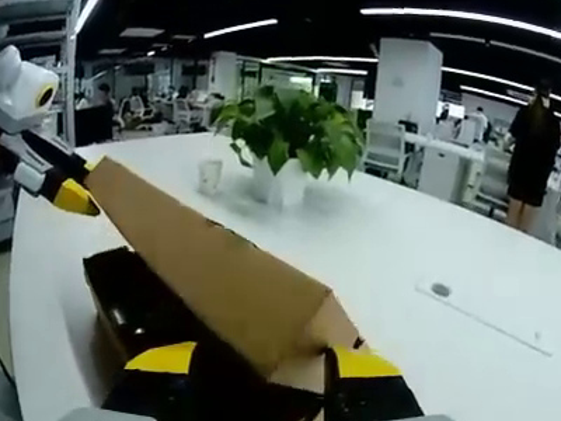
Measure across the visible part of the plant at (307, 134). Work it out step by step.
Real size ≈ 36.6 cm
Edge pixels: (215, 122), (362, 142)
Apparent size = √((362 − 215)² + (142 − 122)²) = 148 px
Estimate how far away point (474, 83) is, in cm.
477.1
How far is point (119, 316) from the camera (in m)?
0.302
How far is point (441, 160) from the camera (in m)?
2.636
